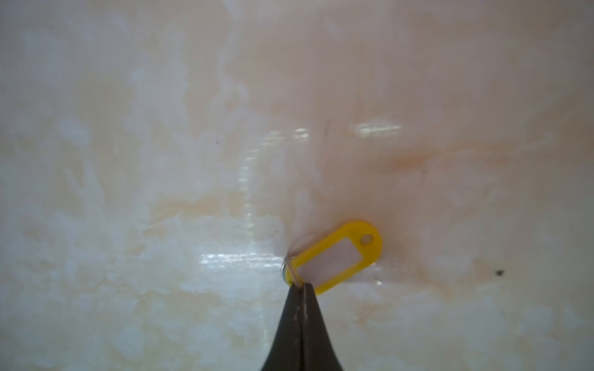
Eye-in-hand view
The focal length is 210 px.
Relative to the camera, the point at 398,67 sits at a depth of 77 mm.
Relative to the camera, the yellow tag seen at 337,257 sits at a depth of 99 mm.
Relative to the camera, the point at 335,25 sits at a depth of 76 mm.
Relative to the camera, the point at 406,243 sits at a depth of 93 mm.
Relative to the camera, the point at 231,152 sits at a depth of 93 mm.
Relative to the camera, the point at 264,49 sits at a depth of 81 mm.
The estimated depth of the point at 453,71 from the camera is 75 mm.
The point at 186,351 has a depth from the camera of 129 mm.
